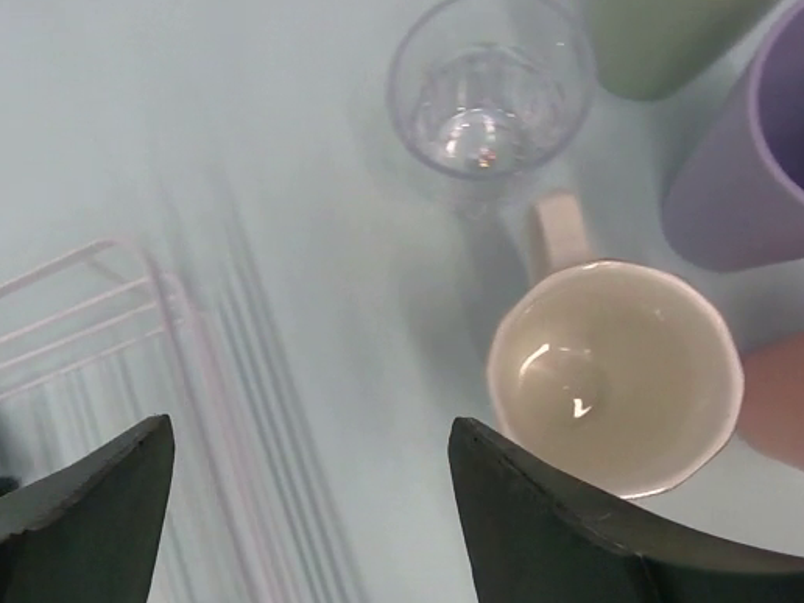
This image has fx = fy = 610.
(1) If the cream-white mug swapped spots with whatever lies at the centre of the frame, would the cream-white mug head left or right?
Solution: Left.
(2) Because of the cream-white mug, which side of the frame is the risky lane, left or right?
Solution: Right.
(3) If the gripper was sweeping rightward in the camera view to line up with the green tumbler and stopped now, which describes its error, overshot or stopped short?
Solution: Stopped short.
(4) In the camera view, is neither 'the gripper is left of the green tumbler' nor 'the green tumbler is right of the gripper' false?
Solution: Yes.
